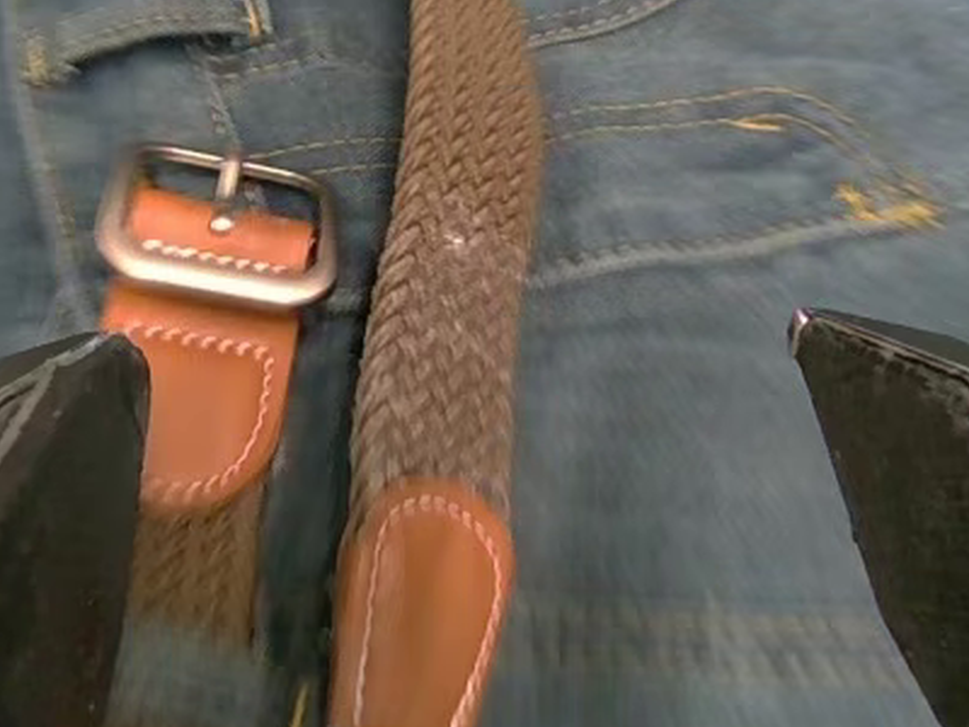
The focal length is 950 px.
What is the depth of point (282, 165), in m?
0.17
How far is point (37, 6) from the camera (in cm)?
19.4
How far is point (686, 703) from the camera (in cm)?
13.3
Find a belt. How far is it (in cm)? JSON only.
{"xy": [444, 132], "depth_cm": 15.3}
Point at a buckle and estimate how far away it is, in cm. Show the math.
Pixel: (216, 224)
Edges: (99, 206), (336, 247)
Apparent span = sqrt((336 - 99)^2 + (247 - 206)^2) = 241 px
Real span ≈ 3.7 cm
Depth = focal length * real span / apparent span = 950 * 3.7 / 241 = 14.6 cm
